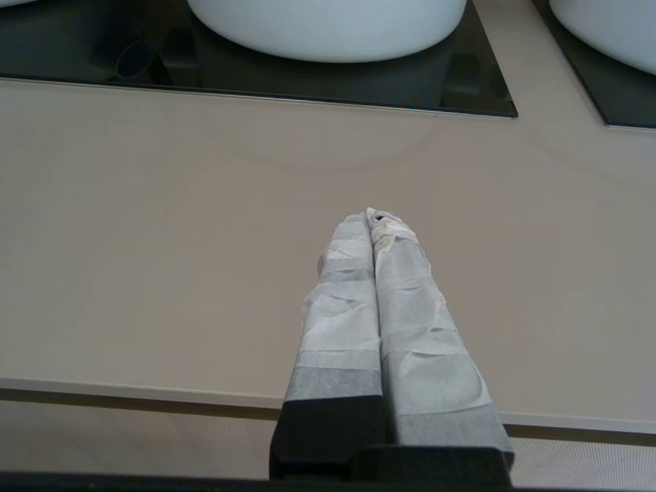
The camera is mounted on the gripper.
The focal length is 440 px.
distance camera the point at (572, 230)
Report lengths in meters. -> Roughly 0.309 meters.
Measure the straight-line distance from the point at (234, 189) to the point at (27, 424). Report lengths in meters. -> Roughly 0.185 meters.
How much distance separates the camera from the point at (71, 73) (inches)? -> Roughly 15.8 inches.
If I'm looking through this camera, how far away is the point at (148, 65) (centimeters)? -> Roughly 41.5 centimeters.
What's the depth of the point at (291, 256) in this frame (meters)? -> Roughly 0.284 meters.
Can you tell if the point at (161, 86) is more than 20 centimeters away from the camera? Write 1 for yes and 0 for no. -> 1
